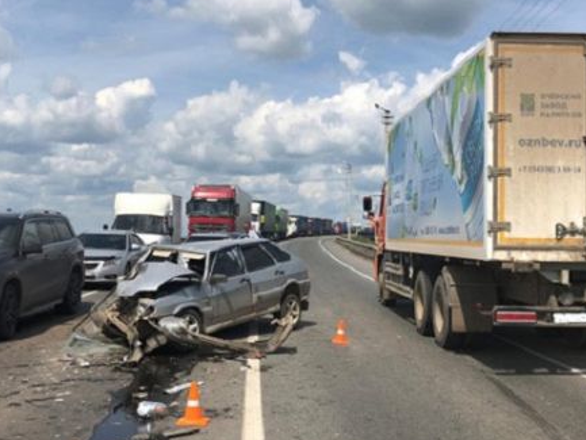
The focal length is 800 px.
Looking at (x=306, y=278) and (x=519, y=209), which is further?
(x=306, y=278)

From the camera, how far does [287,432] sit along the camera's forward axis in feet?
21.0

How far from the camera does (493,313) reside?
9130mm

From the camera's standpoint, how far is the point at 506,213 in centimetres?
893

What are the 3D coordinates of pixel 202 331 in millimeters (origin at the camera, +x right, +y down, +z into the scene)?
(-1190, 1456, 10421)

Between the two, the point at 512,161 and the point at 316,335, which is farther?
the point at 316,335

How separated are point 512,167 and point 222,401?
4.14 meters

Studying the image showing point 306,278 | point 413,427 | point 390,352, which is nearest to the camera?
point 413,427

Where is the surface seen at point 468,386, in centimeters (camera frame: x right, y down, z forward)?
(185, 175, 838)

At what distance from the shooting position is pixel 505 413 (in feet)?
23.4

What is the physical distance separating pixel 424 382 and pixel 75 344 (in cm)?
469

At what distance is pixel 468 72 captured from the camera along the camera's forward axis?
973cm

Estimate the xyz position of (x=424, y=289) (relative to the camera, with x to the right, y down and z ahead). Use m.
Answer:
(2.02, 1.07, 12.29)

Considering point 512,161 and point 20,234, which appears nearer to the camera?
point 512,161

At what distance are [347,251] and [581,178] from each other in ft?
158

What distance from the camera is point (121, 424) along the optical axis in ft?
21.9

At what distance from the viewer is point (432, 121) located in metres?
11.8

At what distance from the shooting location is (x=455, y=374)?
9.12 metres

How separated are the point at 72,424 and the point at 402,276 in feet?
29.6

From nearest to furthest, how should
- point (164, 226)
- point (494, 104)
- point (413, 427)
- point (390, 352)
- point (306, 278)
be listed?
point (413, 427) → point (494, 104) → point (390, 352) → point (306, 278) → point (164, 226)

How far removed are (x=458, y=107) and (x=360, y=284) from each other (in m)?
14.5

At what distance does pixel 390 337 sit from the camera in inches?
485

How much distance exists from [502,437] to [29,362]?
19.4 feet
